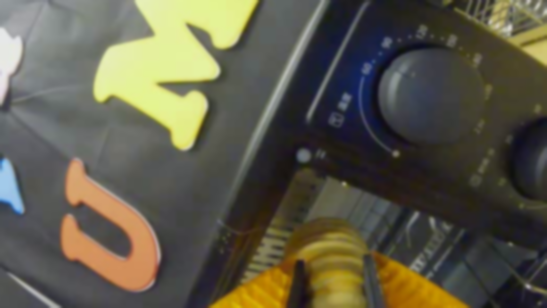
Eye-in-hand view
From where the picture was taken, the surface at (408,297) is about ten centimetres away.
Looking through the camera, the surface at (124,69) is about sixty-five centimetres away.
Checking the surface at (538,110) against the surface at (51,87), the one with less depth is the surface at (538,110).
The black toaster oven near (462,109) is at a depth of nine centimetres.
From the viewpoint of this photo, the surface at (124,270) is seventy centimetres away.
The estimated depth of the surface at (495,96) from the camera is ten centimetres.
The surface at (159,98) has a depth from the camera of sixty-two centimetres.
